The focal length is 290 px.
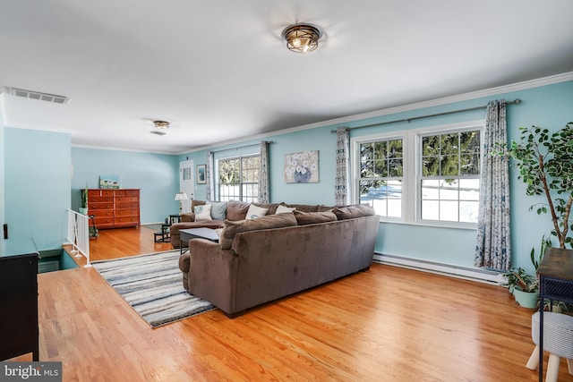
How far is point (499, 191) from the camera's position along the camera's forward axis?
349 centimetres

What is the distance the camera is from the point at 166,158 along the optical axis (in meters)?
9.84

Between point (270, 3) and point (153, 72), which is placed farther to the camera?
point (153, 72)

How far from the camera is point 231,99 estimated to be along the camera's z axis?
4070mm

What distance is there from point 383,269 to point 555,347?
2.70 meters

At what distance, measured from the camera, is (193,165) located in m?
9.28

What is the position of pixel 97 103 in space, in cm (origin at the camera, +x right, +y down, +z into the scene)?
(-272, -126, 416)

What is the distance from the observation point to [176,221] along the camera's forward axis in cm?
756

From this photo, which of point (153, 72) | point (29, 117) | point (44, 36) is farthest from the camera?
point (29, 117)

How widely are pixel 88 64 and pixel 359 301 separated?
370 centimetres

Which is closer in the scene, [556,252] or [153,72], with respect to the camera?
[556,252]

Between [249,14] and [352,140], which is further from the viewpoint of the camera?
[352,140]

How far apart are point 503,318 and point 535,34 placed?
2511 millimetres

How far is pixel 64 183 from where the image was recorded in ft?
19.0

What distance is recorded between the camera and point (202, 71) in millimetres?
3061

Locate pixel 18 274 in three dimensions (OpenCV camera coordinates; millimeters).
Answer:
(-1496, 465, 1615)

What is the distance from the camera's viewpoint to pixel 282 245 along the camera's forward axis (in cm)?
300

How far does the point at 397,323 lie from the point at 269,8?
9.15 ft

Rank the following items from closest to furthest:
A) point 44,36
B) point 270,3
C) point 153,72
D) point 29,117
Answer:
point 270,3 < point 44,36 < point 153,72 < point 29,117

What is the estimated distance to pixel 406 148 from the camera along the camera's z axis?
439 cm

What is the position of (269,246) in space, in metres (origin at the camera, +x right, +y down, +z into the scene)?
(-0.17, 0.55, 2.87)

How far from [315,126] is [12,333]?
4.92 metres

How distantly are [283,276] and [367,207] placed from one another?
192 centimetres
